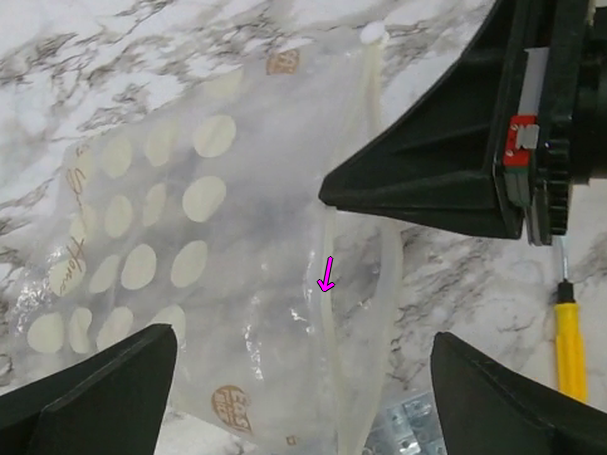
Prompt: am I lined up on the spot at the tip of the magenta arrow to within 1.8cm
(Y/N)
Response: N

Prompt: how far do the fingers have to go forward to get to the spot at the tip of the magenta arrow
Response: approximately 5.4cm

